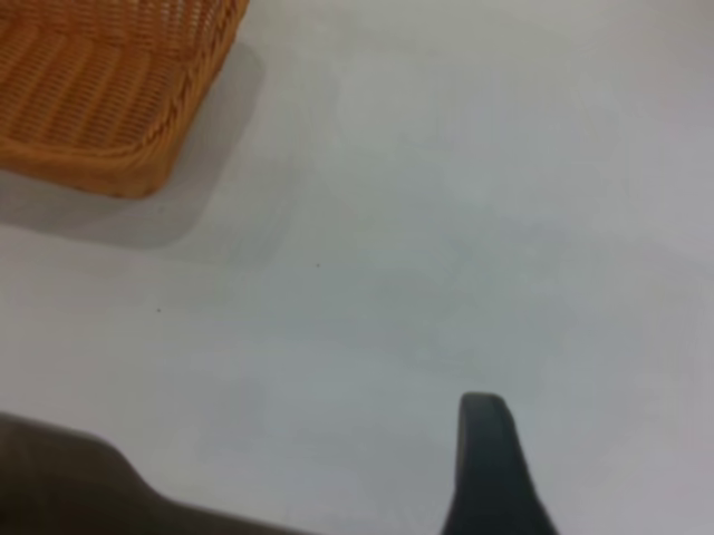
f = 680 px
Estimate the true distance between the basket located at <112, 155> and point <235, 148>. [mm] No need to be exact.
=> 133 mm.
Please compute the straight-line distance between point <589, 490> and point <54, 330>. [mm] No need to be exact.
=> 346 mm.
distance camera point <630, 165>
[mm] No need to be exact.
=> 525 mm.
